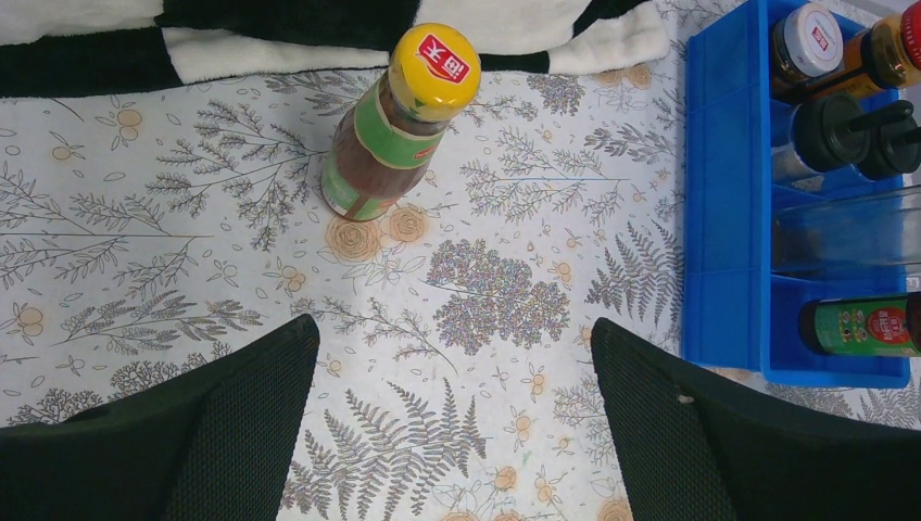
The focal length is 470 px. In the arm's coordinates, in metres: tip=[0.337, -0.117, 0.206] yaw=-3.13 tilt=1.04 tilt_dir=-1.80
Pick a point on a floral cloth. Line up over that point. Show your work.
Floral cloth: pixel (177, 241)
Where the gripper would land: (353, 323)
Error right in the picture ~ -0.112 m
Error up in the picture ~ 0.051 m
Picture right, in the arm's axes = (cos(yaw), sin(yaw)) = (cos(-3.13), sin(-3.13)) = (-1.000, -0.012)
Picture up, in the arm's axes = (-sin(yaw), cos(yaw)) = (0.012, -1.000)
Move = error right * picture right + error up * picture up = -0.112 * (-1.000, -0.012) + 0.051 * (0.012, -1.000) = (0.113, -0.050) m
Target = tip + move = (0.337, -0.117) + (0.113, -0.050) = (0.450, -0.167) m
Distance to move = sqrt(0.113**2 + (-0.050)**2) = 0.124 m
Already lined up (within 0.02 m)? 0.124 >= 0.02, so no
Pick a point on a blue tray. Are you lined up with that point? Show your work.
Blue tray: pixel (743, 301)
Where the gripper would land: (353, 323)
Error right in the picture ~ 0.306 m
Error up in the picture ~ 0.019 m
Picture right, in the arm's axes = (cos(yaw), sin(yaw)) = (cos(-3.13), sin(-3.13)) = (-1.000, -0.012)
Picture up, in the arm's axes = (-sin(yaw), cos(yaw)) = (0.012, -1.000)
Move = error right * picture right + error up * picture up = 0.306 * (-1.000, -0.012) + 0.019 * (0.012, -1.000) = (-0.306, -0.023) m
Target = tip + move = (0.337, -0.117) + (-0.306, -0.023) = (0.031, -0.140) m
Distance to move = sqrt((-0.306)**2 + (-0.023)**2) = 0.307 m
Lined up (within 0.02 m)? 0.307 >= 0.02, so no
